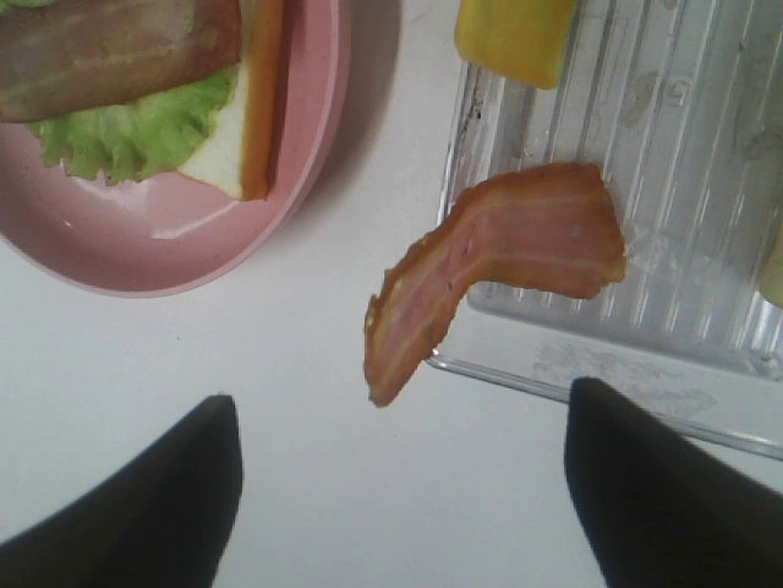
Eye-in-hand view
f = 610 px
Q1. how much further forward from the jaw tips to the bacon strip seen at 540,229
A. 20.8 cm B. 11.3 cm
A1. B

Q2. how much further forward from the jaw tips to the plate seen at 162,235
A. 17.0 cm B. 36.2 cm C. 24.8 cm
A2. A

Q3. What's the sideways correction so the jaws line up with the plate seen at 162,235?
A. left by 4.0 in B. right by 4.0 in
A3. A

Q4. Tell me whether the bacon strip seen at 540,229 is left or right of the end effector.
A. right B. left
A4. A

